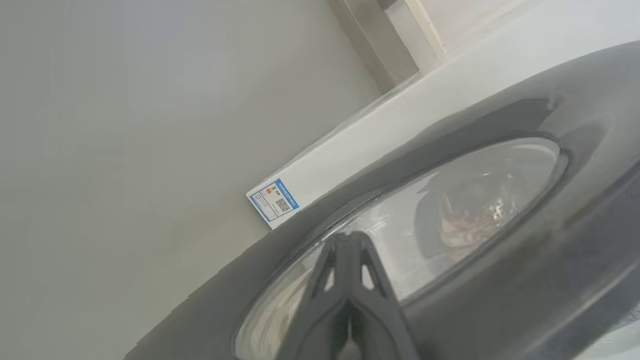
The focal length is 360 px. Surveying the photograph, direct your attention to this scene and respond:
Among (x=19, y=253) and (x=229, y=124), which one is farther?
(x=229, y=124)

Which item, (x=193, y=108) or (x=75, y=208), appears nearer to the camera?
(x=75, y=208)

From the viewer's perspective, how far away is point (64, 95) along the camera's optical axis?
2.180ft

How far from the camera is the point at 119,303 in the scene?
0.580 metres

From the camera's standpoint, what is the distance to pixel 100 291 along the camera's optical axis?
57.0 cm

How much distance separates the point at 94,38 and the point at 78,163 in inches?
10.88

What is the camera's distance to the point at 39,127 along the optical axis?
61.8 cm

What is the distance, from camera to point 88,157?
0.648 meters

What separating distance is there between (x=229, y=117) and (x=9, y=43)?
397mm

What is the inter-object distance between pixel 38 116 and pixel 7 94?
0.051 metres

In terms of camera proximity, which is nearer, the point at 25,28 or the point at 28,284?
the point at 28,284

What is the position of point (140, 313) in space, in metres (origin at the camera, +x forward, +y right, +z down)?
(0.591, -0.286, 0.216)

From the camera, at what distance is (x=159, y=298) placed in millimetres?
620

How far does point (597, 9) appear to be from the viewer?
32.3 centimetres

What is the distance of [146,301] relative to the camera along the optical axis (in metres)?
0.604

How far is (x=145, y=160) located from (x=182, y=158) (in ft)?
0.238

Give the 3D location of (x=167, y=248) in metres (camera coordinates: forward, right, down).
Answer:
(0.665, -0.270, 0.125)
